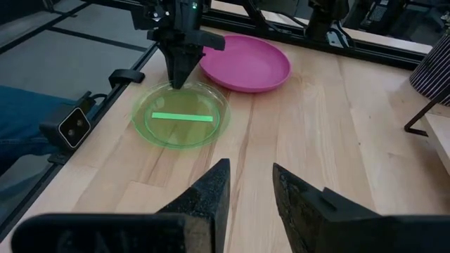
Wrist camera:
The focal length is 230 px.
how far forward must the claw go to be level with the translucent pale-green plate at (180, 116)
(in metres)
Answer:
About 0.26 m
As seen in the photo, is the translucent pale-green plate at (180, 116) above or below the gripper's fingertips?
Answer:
Above
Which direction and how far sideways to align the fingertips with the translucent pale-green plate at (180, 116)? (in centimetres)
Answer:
Left 9 cm
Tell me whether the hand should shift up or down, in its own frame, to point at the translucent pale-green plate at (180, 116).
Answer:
Down
